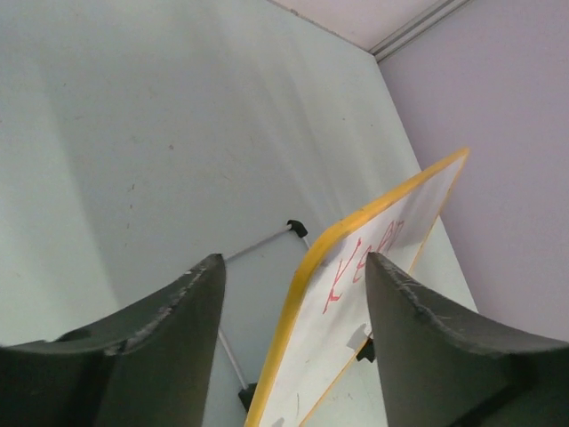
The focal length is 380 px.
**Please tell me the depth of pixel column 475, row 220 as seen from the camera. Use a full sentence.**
From the lens, pixel column 475, row 220 is about 29.3 in away.

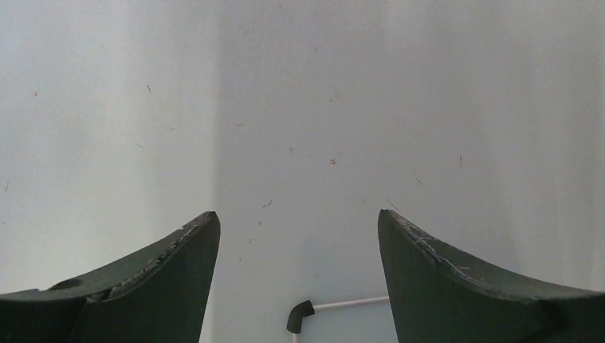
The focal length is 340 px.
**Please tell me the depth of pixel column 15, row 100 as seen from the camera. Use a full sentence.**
From the lens, pixel column 15, row 100 is about 9.3 in away.

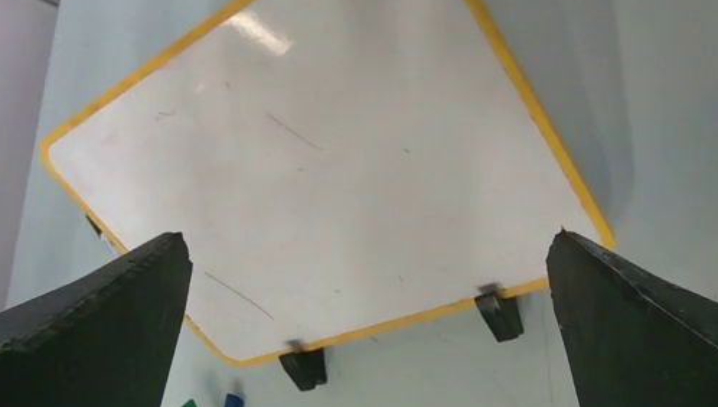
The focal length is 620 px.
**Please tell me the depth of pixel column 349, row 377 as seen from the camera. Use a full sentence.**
From the lens, pixel column 349, row 377 is about 16.9 in away.

